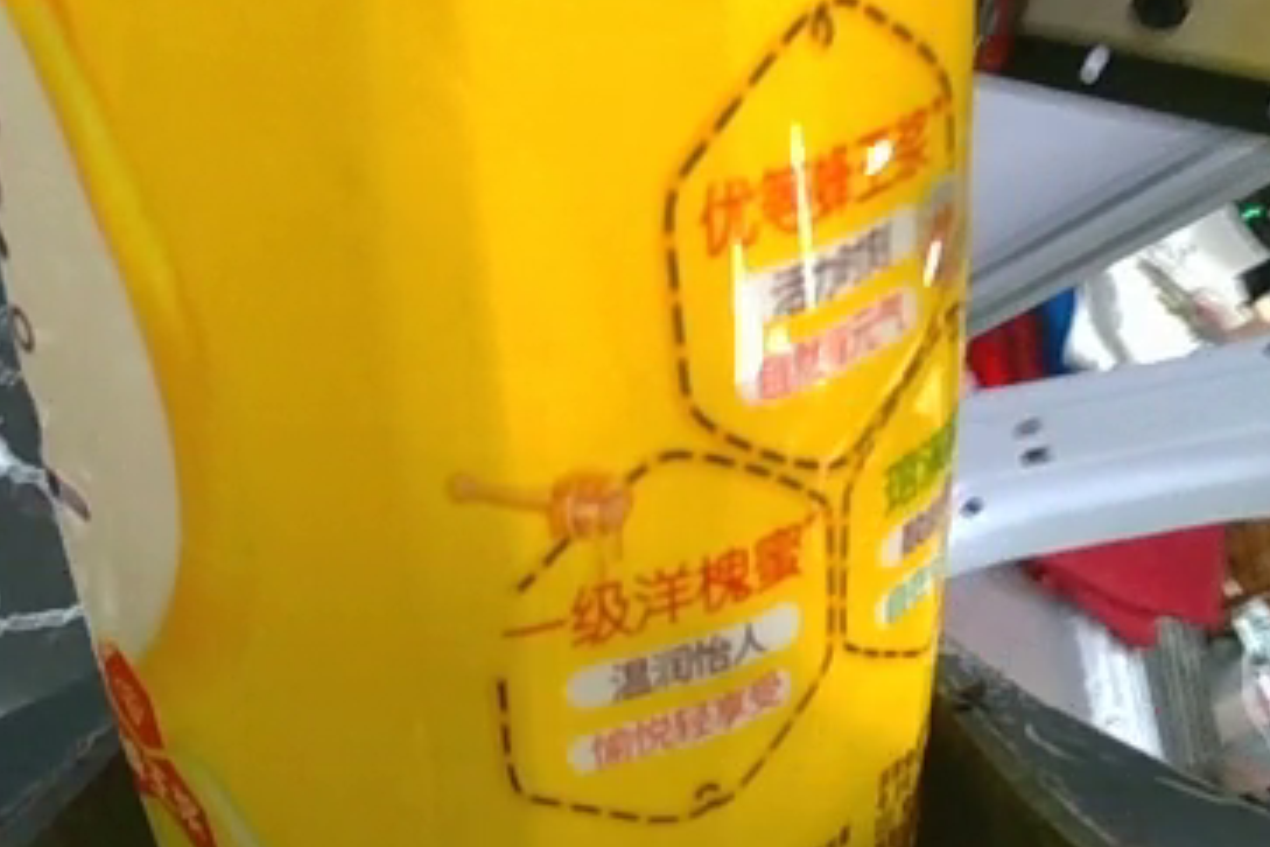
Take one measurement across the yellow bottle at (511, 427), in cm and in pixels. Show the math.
Physical size ~ 5.2 cm
Edge pixels: (47, 427), (949, 427)
Apparent size = 949 - 47 = 902 px
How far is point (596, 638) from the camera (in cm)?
7.0
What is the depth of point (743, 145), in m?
0.063
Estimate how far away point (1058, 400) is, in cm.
44.2
